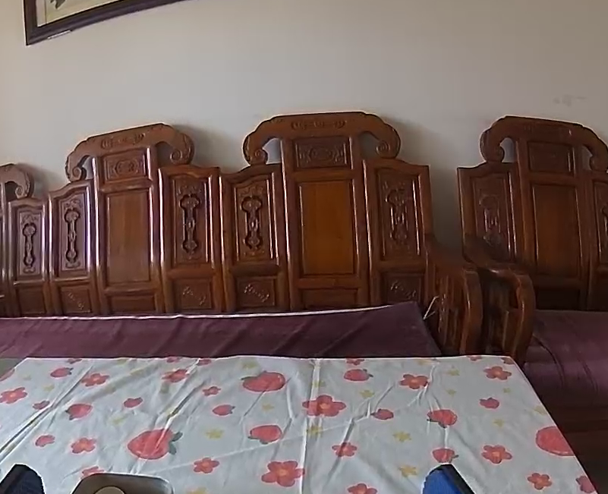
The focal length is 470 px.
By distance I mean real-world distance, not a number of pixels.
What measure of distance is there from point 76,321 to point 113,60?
3.300 feet

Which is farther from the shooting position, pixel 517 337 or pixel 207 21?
pixel 207 21

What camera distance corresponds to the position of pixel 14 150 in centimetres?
168.2

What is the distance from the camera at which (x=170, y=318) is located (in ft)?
4.888

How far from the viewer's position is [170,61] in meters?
1.582

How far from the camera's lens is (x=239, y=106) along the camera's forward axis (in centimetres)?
159.4

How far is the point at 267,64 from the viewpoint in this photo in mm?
1559

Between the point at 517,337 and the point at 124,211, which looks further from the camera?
the point at 124,211

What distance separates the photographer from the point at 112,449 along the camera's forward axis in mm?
606

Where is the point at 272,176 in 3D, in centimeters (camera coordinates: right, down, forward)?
(-10.2, -23.9, 156.9)

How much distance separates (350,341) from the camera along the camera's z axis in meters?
1.241

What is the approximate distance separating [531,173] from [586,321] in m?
0.518

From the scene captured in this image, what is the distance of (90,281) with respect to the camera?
1616mm

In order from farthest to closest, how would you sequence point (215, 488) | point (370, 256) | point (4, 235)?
point (4, 235), point (370, 256), point (215, 488)

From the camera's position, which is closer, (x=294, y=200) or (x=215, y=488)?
(x=215, y=488)

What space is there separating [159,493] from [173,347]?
2.616ft

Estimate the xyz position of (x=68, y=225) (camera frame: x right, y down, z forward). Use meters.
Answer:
(-0.890, -0.110, 1.638)

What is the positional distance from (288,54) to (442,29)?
0.550 m

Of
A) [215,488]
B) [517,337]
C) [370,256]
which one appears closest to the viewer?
[215,488]

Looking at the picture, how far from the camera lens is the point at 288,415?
702 mm

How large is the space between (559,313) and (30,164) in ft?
6.721

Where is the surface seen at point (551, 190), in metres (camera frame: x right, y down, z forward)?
(0.861, -0.231, 1.465)

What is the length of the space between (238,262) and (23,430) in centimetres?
98.4
